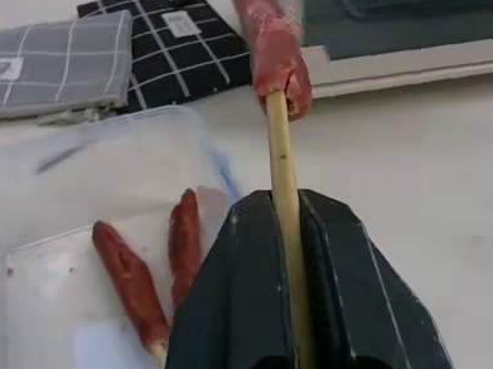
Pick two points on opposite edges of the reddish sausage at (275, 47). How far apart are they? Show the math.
Actual span ~ 1.3 cm
Opposite edges: (251, 52), (300, 43)
Span in pixels = sqrt((300 - 251)**2 + (52 - 43)**2) = 50 px
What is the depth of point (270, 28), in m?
0.13
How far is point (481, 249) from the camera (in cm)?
25.8
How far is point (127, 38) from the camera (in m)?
0.44
